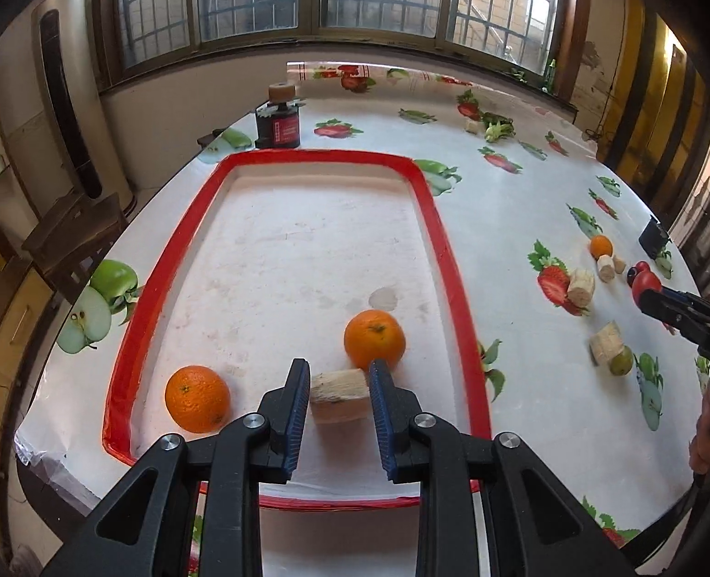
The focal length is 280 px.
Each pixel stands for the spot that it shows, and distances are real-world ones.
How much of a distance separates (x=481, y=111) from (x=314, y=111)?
1.305ft

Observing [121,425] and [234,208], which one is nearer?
[121,425]

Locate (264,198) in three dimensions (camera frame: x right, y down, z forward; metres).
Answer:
(-0.089, -0.089, 0.260)

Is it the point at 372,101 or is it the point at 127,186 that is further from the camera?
the point at 127,186

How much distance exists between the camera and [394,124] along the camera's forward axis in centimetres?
43.1

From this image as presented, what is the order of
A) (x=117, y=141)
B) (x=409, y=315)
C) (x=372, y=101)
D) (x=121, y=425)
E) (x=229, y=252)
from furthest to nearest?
(x=117, y=141) > (x=372, y=101) > (x=229, y=252) > (x=409, y=315) > (x=121, y=425)

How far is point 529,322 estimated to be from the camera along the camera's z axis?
198 millimetres

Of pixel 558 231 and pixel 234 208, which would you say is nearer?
pixel 234 208

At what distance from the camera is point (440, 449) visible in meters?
0.068

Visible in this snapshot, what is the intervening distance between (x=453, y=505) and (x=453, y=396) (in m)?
0.117

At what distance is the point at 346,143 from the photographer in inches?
14.22

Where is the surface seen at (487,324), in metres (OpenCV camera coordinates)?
(0.099, 0.026, 0.193)

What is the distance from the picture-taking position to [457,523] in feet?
0.140

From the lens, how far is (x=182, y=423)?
10.9 centimetres

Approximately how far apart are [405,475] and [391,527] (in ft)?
0.266

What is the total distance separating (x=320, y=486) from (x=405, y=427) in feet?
0.264

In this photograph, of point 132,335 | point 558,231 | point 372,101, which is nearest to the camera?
point 132,335

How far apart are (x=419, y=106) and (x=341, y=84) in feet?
0.583

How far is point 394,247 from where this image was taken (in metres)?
0.231

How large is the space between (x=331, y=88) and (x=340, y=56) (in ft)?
2.598

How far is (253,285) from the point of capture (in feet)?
0.642

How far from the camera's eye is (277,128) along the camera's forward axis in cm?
30.7

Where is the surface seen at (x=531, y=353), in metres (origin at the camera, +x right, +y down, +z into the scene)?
(0.134, 0.048, 0.180)
